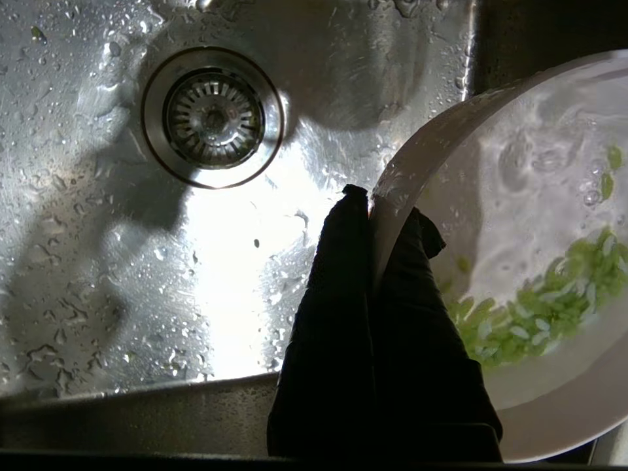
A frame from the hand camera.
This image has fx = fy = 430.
Is point x=538, y=28 or point x=337, y=133 the nearer one?
=> point x=538, y=28
Could you work out the distance between point x=337, y=133 and point x=103, y=267? Round it. Write numbers in words.
=> twenty-five centimetres
distance from camera to point x=13, y=255? Round it. Write numbers in words.
=> thirty-seven centimetres
In this picture, how far from the camera is point x=63, y=368? Round it. Write numbers in words.
=> forty-two centimetres
What's the as-the-crow-flies distance from point x=538, y=28 to point x=63, y=368? Round it. Write numbers in words.
=> fifty centimetres
Find the depth of point x=222, y=275. Round it. Write numbers in words.
=> forty-two centimetres
